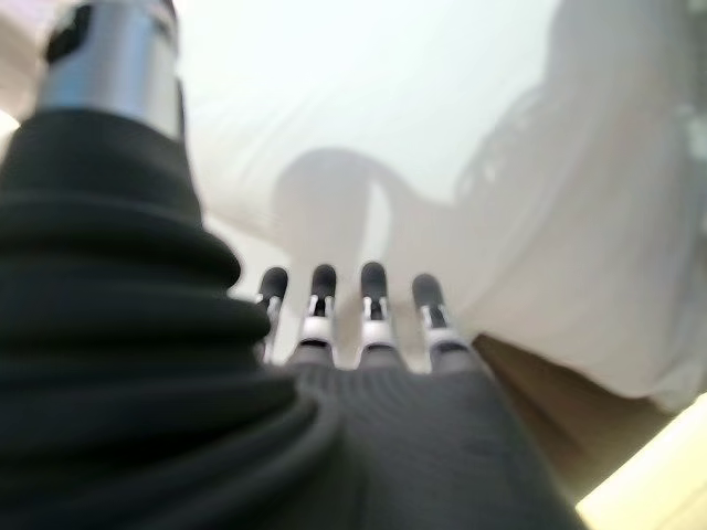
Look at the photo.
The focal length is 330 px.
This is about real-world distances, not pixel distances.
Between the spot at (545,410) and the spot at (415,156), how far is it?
25.7 cm.

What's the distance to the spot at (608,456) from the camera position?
29.1 cm.

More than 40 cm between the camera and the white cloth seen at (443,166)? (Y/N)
N.

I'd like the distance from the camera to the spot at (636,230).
20.9 cm.

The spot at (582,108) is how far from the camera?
20.5 cm.

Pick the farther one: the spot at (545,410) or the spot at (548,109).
The spot at (545,410).

